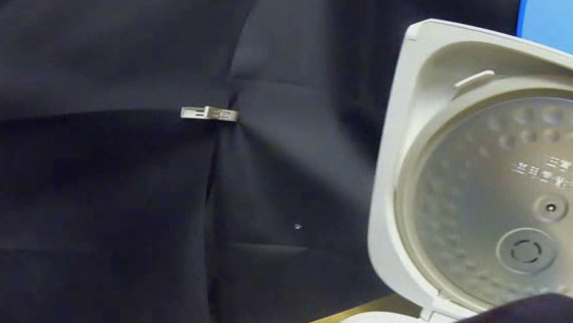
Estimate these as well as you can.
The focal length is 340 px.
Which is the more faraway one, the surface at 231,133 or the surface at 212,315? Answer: the surface at 212,315
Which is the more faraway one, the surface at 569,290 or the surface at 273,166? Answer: the surface at 273,166
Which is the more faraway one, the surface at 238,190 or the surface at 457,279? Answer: the surface at 238,190
